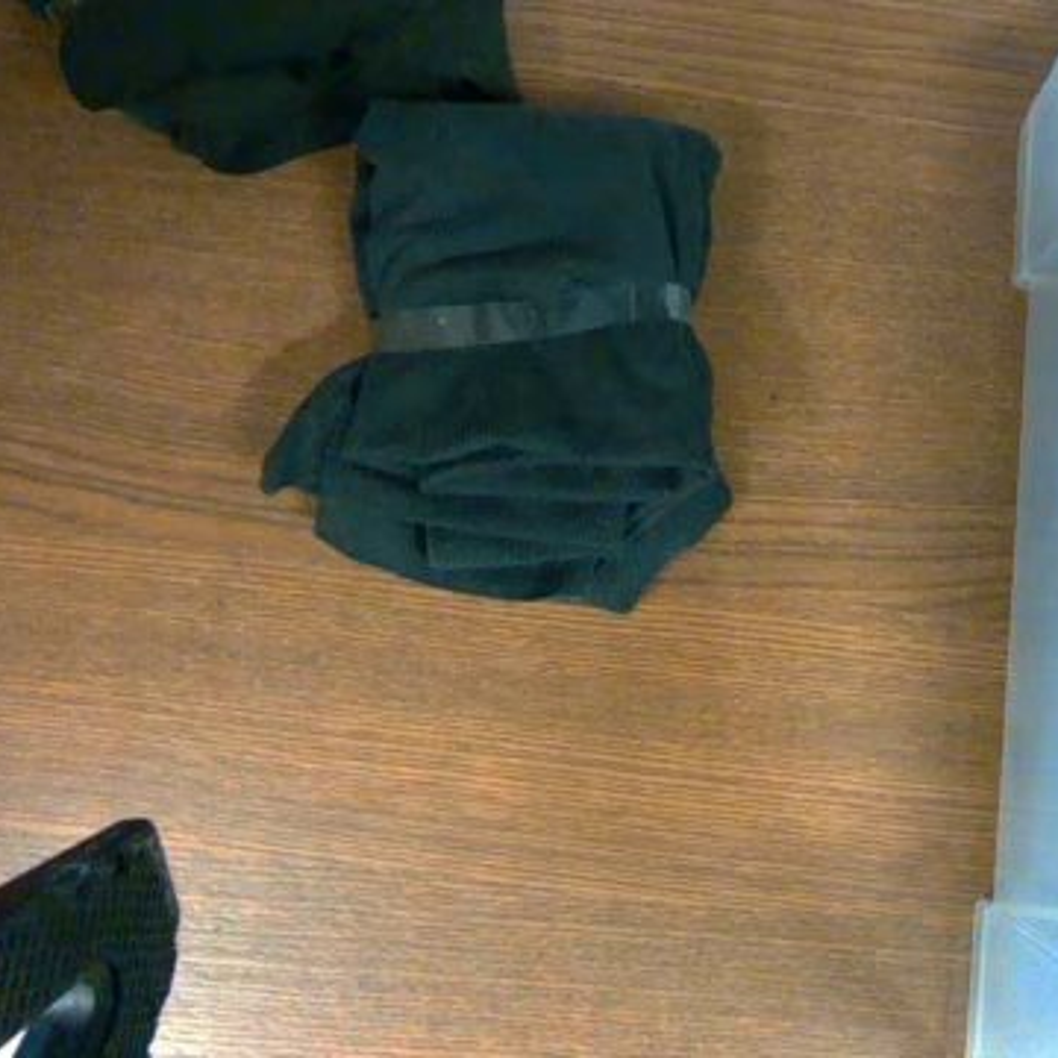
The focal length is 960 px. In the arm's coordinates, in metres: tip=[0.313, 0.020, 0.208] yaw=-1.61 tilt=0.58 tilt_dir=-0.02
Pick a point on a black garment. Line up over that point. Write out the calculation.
Black garment: pixel (506, 465)
Where the gripper would land: (646, 716)
Gap right in the image: about -0.042 m
Gap up in the image: about 0.075 m
Image right, in the arm's axes = (cos(yaw), sin(yaw)) = (cos(-1.61), sin(-1.61)) = (-0.039, -0.999)
Image up, in the arm's axes = (-sin(yaw), cos(yaw)) = (0.999, -0.039)
Move = gap right * image right + gap up * image up = -0.042 * (-0.039, -0.999) + 0.075 * (0.999, -0.039) = (0.077, 0.039) m
Target = tip + move = (0.313, 0.020) + (0.077, 0.039) = (0.390, 0.059) m
Length of the move = sqrt(0.077^2 + 0.039^2) = 0.086 m
Lined up already (within 0.02 m)? 0.086 >= 0.02, so no
